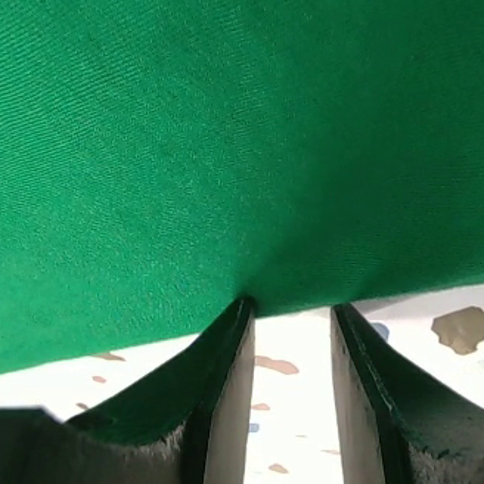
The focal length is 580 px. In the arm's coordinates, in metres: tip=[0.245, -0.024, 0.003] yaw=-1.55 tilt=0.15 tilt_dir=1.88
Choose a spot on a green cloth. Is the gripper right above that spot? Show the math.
Green cloth: at (115, 106)
Where the gripper would land: (291, 310)
Error right in the image ≈ -0.028 m
Error up in the image ≈ 0.067 m
Image right, in the arm's axes = (cos(yaw), sin(yaw)) = (cos(-1.55), sin(-1.55)) = (0.021, -1.000)
Image up, in the arm's axes = (-sin(yaw), cos(yaw)) = (1.000, 0.021)
Move = error right × image right + error up × image up = -0.028 × (0.021, -1.000) + 0.067 × (1.000, 0.021) = (0.066, 0.029) m
Target = tip + move = (0.245, -0.024) + (0.066, 0.029) = (0.311, 0.005) m
Length of the move = √(0.066² + 0.029²) = 0.072 m
Lined up (within 0.02 m)? 0.072 ≥ 0.02, so no
